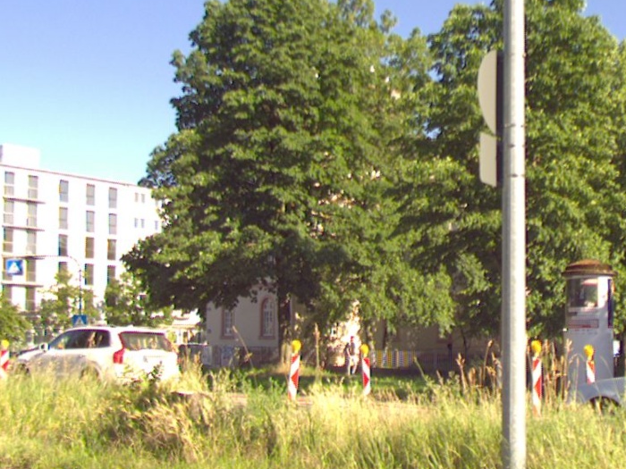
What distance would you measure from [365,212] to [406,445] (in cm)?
3120

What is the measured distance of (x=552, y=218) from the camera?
2506cm

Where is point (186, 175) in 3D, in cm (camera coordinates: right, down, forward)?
(-535, -242, 3908)

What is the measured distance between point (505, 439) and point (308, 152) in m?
29.1

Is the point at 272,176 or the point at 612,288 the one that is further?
the point at 272,176

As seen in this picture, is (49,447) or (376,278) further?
(376,278)

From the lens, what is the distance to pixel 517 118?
6074mm

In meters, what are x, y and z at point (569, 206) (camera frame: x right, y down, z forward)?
(7.17, -0.76, 24.66)

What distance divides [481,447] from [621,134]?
1771 inches

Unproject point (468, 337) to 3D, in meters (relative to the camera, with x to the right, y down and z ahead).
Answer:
(8.40, 5.37, 47.24)

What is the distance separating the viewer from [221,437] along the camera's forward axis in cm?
778

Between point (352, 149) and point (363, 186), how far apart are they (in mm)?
7508

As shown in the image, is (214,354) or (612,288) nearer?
(612,288)

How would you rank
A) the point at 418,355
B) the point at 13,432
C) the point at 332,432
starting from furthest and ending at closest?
the point at 418,355
the point at 13,432
the point at 332,432

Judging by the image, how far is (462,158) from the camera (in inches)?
1145

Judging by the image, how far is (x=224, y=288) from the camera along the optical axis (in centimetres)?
3628

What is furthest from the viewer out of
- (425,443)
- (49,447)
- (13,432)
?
(13,432)

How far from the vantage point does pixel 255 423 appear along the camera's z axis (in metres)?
8.01

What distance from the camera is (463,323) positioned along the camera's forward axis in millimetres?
47272

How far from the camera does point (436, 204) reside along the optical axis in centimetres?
2627

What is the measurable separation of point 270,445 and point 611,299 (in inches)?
806

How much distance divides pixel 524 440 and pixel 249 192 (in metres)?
32.1

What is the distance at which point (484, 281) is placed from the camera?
46582 millimetres
